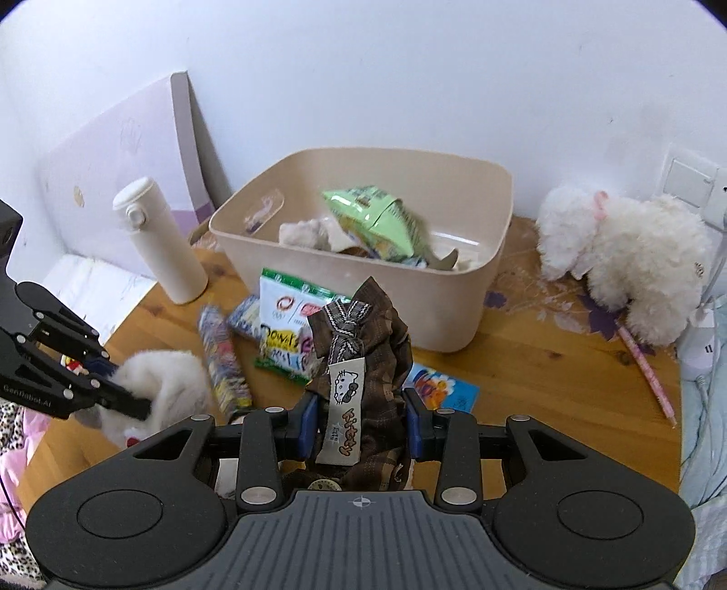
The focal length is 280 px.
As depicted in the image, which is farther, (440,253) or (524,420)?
(440,253)

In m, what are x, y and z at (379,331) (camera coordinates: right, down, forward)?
(0.007, 0.010, 0.124)

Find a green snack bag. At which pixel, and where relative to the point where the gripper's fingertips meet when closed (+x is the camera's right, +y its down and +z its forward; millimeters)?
(376, 220), offset (14, -134, 170)

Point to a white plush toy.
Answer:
(626, 263)

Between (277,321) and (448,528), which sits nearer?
(448,528)

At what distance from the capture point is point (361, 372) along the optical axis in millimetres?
115

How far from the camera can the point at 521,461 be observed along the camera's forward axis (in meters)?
0.06

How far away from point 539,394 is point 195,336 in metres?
0.39

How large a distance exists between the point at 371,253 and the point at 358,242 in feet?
0.08

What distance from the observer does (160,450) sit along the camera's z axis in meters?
0.06

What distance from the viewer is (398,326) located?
13.0cm

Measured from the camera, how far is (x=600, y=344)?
206 mm

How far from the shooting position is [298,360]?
23.2 cm

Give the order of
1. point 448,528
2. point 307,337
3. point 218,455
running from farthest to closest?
1. point 307,337
2. point 218,455
3. point 448,528

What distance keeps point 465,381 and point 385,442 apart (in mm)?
156

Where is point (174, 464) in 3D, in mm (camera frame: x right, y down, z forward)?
(-52, 43, 55)

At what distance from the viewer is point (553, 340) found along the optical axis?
0.23 metres

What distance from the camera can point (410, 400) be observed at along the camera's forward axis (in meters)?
0.11

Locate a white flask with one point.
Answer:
(159, 245)

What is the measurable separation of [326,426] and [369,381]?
0.03 metres
